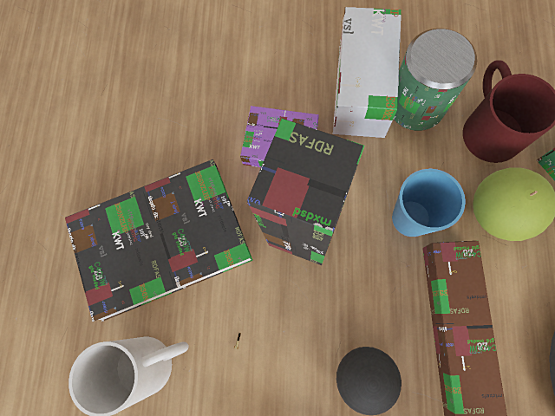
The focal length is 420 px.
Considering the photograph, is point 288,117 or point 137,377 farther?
point 288,117

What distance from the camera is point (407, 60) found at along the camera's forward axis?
44.9 centimetres

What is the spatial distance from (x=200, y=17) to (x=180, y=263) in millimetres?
357

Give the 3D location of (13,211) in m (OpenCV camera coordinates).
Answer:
(-0.344, 0.005, 0.548)

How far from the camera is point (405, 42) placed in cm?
57.5

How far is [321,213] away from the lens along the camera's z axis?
0.310m

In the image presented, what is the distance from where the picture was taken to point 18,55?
0.608 m

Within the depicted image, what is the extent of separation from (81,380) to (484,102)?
516 millimetres

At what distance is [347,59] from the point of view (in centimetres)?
48.7

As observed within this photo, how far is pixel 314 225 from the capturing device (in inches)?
12.16

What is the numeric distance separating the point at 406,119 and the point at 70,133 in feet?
1.454

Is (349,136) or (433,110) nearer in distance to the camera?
(433,110)

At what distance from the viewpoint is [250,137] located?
523 mm

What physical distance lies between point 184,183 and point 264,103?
0.155 metres

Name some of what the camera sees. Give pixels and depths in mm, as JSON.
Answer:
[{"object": "mug", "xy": [514, 109], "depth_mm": 522}, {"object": "box", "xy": [368, 72], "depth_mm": 481}, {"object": "cup", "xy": [427, 203], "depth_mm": 499}]

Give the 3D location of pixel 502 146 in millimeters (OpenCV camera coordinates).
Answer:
(257, -70, 481)

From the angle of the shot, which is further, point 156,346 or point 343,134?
point 343,134

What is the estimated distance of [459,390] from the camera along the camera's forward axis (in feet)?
1.401
